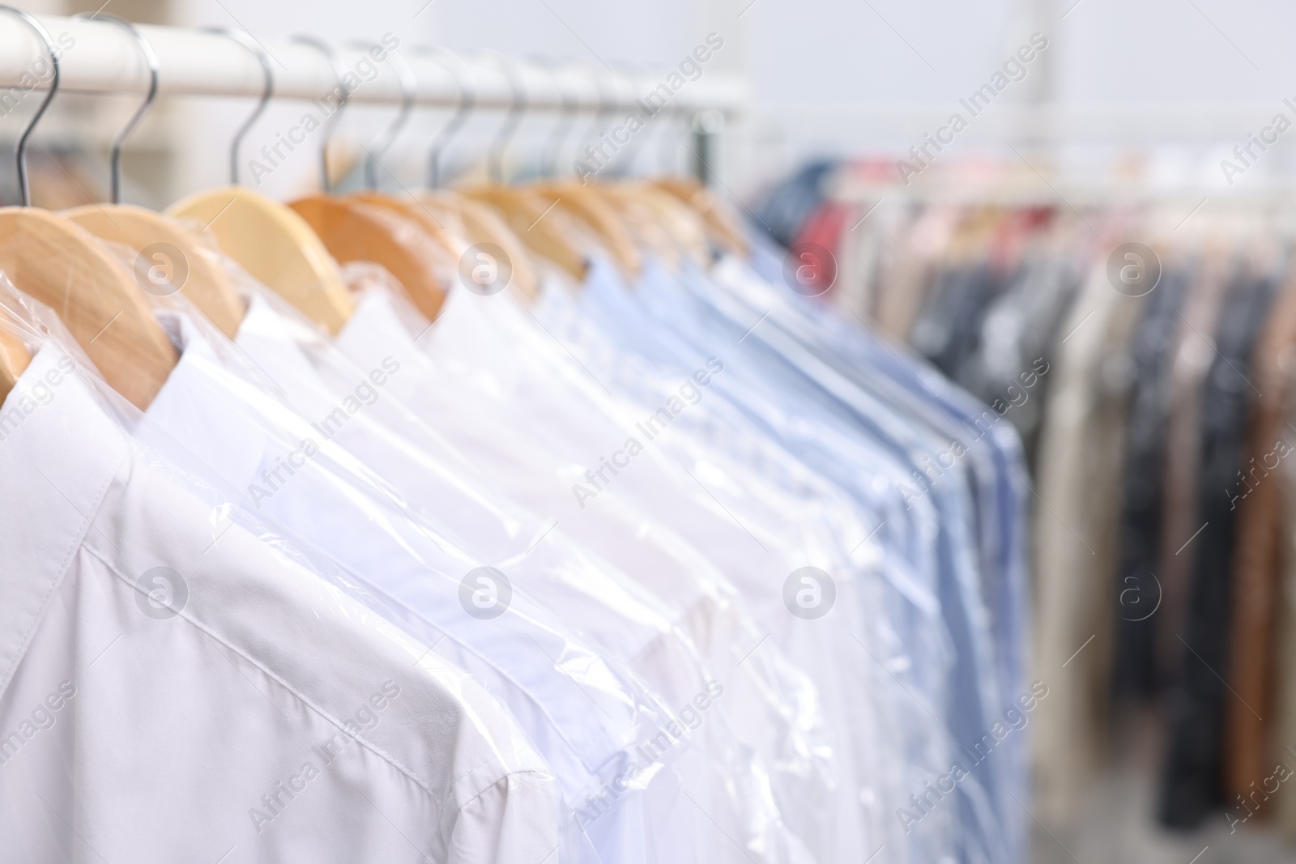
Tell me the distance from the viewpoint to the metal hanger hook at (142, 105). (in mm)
About 870 mm from the camera.
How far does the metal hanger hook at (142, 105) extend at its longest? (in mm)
Approximately 88 mm.
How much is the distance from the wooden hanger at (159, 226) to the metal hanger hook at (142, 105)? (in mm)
roughly 78 mm
